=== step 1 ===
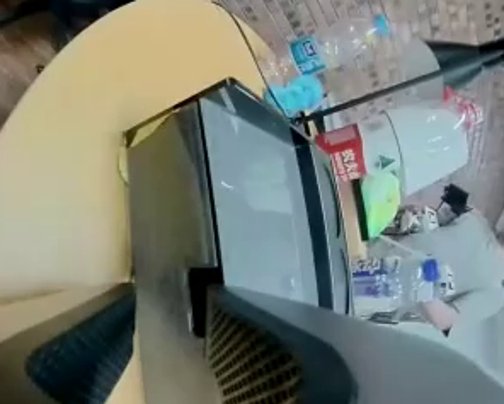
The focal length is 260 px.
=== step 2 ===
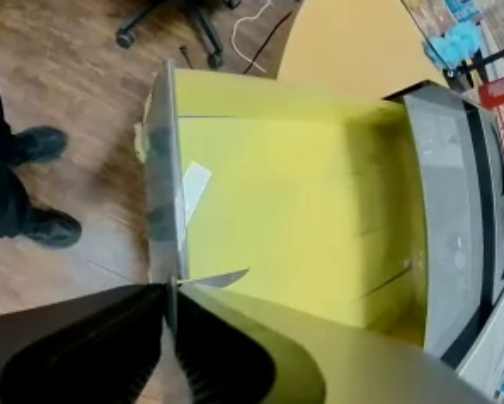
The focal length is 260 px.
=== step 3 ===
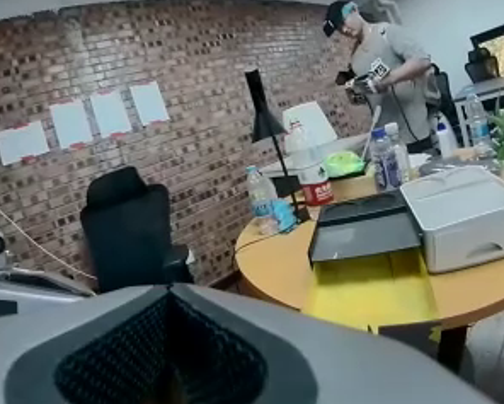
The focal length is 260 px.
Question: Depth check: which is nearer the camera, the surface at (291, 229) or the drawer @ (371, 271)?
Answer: The drawer @ (371, 271)

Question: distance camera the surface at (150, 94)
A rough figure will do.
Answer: Approximately 1610 millimetres

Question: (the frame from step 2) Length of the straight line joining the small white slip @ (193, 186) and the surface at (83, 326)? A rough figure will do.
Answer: Approximately 99 millimetres

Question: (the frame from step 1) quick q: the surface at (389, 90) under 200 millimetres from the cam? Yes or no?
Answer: No

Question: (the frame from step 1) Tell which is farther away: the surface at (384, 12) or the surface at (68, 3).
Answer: The surface at (384, 12)

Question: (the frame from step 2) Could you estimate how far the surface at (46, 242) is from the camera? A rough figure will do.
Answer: Approximately 606 millimetres

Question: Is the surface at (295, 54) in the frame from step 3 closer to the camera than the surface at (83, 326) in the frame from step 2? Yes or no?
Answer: No

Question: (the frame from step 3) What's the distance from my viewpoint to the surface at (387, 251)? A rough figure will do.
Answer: Approximately 457 millimetres

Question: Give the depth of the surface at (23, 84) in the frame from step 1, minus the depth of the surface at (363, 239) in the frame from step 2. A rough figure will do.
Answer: 381 millimetres

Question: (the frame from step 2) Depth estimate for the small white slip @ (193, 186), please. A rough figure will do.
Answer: Approximately 146 millimetres

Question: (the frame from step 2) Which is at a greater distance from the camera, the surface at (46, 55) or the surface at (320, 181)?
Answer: The surface at (46, 55)

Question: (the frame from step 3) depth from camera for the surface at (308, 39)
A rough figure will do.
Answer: Approximately 2741 millimetres

